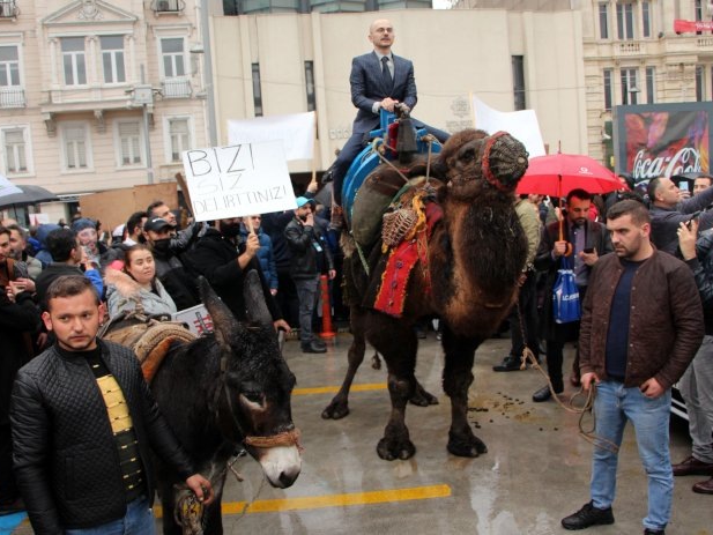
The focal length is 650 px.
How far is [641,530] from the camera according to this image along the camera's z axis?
4.23 metres

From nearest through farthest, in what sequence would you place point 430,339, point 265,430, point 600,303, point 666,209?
point 265,430, point 600,303, point 666,209, point 430,339

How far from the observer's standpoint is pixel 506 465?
209 inches

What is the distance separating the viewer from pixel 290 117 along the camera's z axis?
10.7m

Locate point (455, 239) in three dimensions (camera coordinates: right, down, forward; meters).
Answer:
(0.73, -0.20, 4.80)

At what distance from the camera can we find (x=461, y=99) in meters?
30.0

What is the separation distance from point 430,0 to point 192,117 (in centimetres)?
1414

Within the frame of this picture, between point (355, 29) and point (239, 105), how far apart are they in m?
6.30

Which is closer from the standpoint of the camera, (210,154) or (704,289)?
(704,289)

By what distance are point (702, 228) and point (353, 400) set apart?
3.82 meters

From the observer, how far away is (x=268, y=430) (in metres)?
2.86

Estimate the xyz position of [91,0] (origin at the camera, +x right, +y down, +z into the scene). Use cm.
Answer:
(-1154, -1164, 2830)

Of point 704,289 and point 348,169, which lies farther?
point 348,169

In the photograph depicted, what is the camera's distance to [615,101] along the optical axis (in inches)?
1296

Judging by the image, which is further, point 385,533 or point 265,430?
point 385,533

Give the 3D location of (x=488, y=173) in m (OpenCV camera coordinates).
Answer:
(0.89, -0.64, 4.46)

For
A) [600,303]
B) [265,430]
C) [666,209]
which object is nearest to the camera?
[265,430]

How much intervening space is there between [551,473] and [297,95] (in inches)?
1031

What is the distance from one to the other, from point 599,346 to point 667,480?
86 centimetres

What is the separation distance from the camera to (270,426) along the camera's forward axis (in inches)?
112

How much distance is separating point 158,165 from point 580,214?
2601cm

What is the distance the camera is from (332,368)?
8.51m

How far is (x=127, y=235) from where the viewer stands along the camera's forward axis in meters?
8.32
